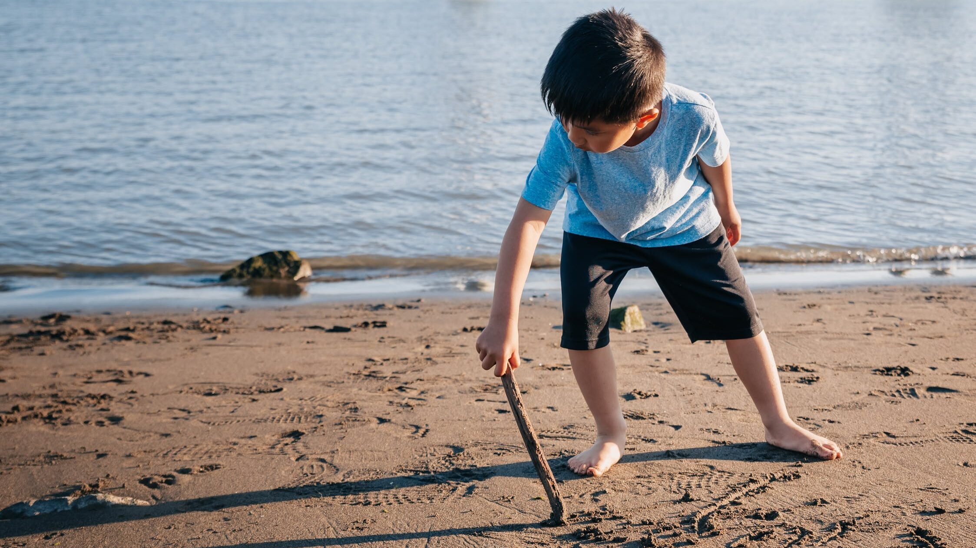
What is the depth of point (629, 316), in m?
4.699
